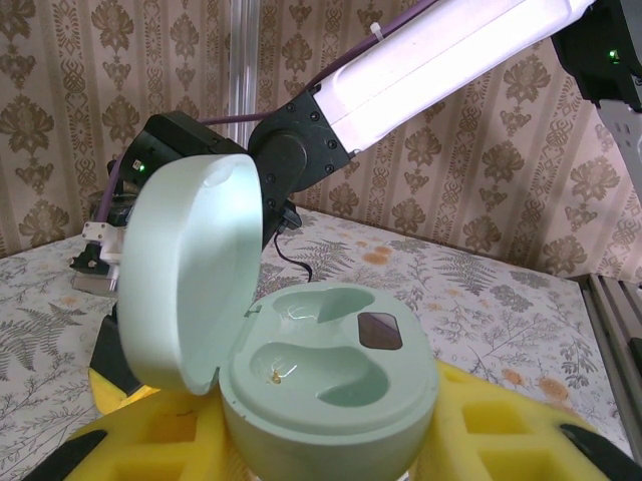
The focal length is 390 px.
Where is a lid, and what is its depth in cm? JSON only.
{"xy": [206, 222], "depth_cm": 7.8}
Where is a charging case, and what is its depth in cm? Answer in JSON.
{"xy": [324, 368], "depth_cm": 7.3}
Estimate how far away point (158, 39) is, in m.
0.638
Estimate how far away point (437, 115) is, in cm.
69.4
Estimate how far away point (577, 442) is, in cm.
5.7
